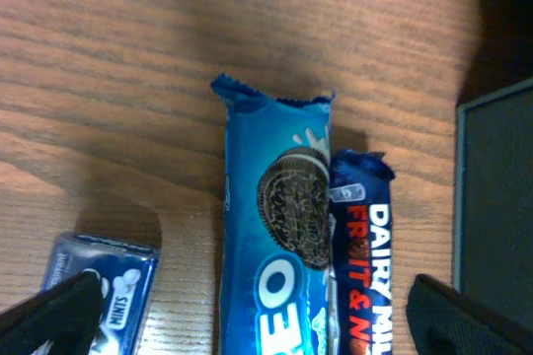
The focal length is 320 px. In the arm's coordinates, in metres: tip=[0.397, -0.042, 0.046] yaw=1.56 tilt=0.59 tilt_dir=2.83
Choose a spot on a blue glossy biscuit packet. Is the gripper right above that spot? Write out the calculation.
Blue glossy biscuit packet: pixel (276, 245)
Going straight down, the gripper lands at: (237, 276)
Error right in the image ~ 0.013 m
Error up in the image ~ 0.012 m
Image right, in the arm's axes = (cos(yaw), sin(yaw)) = (cos(1.56), sin(1.56)) = (0.011, 1.000)
Image up, in the arm's axes = (-sin(yaw), cos(yaw)) = (-1.000, 0.011)
Move = error right * image right + error up * image up = 0.013 * (0.011, 1.000) + 0.012 * (-1.000, 0.011) = (-0.012, 0.013) m
New position = tip + move = (0.397, -0.042) + (-0.012, 0.013) = (0.385, -0.029) m
Length of the move = sqrt((-0.012)**2 + 0.013**2) = 0.018 m
Lined up (within 0.02 m)? 0.018 < 0.02, so yes
